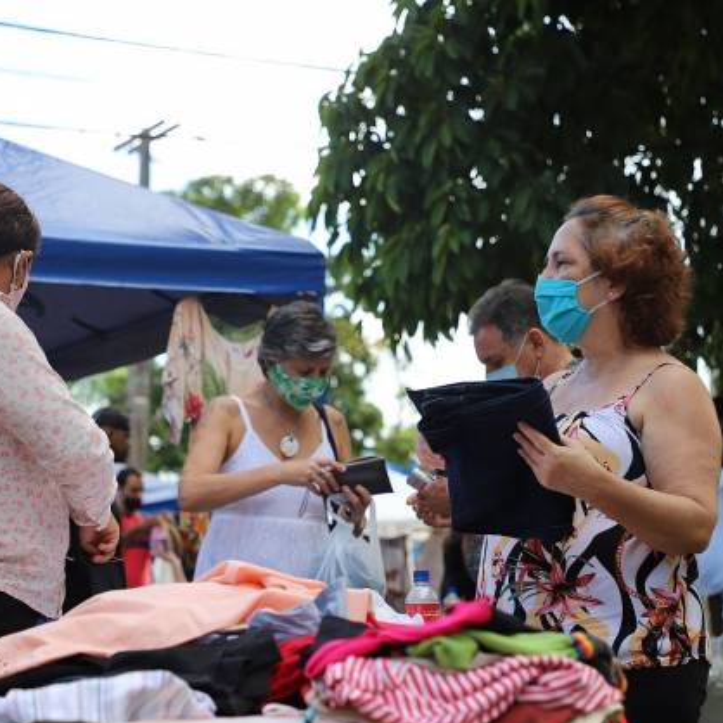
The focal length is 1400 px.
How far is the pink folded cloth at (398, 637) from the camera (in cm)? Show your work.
Opposite edges: (304, 666), (492, 606)
Physical size ≈ 29.8 cm
Size in the image = √((492 - 304)² + (666 - 606)²) = 197 px
Distance = focal length · physical size / size in the image = 1400 · 29.8 / 197 = 211.8 cm
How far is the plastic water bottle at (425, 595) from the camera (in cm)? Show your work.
Opposite edges: (424, 569), (424, 620)
Physical size ≈ 13.4 cm
Size in the image = 620 - 569 = 51 px
Distance = focal length · physical size / size in the image = 1400 · 13.4 / 51 = 367.8 cm
